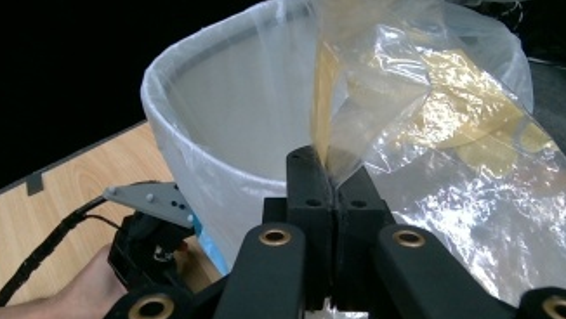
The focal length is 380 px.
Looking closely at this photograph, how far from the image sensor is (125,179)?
1.737ft

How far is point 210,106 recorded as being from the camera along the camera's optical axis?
0.293 meters

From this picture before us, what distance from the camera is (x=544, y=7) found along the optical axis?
66.04 inches

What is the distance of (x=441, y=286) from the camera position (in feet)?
0.196

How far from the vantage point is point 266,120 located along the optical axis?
0.348 m

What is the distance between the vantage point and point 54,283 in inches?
16.51

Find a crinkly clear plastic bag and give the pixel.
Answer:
(441, 122)

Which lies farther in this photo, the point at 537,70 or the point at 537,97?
the point at 537,70

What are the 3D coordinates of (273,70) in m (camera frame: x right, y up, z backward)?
(-0.008, 0.076, -0.322)

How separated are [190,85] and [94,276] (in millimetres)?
203

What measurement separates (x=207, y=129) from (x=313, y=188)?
21.9 centimetres

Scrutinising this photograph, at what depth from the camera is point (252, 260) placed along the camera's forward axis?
0.067 metres

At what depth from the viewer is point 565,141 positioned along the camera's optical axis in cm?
135.8

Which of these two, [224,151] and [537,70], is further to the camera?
[537,70]

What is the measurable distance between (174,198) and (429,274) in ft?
0.891

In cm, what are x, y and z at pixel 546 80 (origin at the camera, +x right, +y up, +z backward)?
(115.3, 34.6, -162.9)

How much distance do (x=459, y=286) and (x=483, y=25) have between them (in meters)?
0.215

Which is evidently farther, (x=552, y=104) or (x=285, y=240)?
(x=552, y=104)
